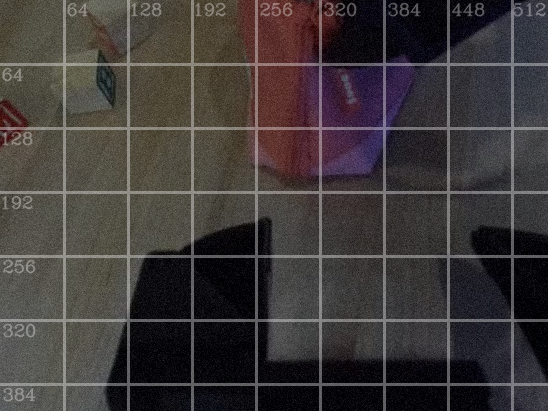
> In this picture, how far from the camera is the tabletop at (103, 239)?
0.274 m
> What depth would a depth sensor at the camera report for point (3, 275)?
0.269 m
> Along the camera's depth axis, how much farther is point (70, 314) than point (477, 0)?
0.107 m
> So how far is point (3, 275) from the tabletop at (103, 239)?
0.062 m
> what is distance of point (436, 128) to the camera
0.289 m
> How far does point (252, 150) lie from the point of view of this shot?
0.281 m
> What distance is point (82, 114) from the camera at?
0.314 m
